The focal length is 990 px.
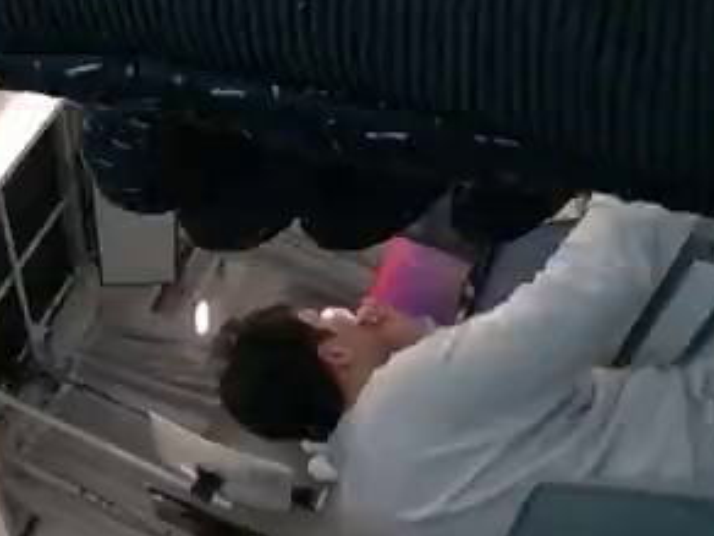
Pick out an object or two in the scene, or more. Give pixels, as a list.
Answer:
- person [485,422]

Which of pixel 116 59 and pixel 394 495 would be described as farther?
pixel 394 495

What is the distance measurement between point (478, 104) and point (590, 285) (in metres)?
0.963

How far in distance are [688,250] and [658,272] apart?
0.037 metres

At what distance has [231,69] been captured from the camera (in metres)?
0.074

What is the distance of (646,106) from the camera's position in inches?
2.64

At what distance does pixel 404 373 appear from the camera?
108.8cm

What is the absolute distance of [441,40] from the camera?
6.8 centimetres

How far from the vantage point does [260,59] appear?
72 millimetres

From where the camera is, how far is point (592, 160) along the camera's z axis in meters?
0.070

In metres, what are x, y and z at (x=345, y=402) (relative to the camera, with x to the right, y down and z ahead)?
(-0.015, 0.160, 1.164)

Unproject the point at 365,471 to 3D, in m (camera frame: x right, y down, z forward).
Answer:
(0.008, 0.234, 1.128)

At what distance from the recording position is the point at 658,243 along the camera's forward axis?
98.7 centimetres

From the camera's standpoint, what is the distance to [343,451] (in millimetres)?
1146
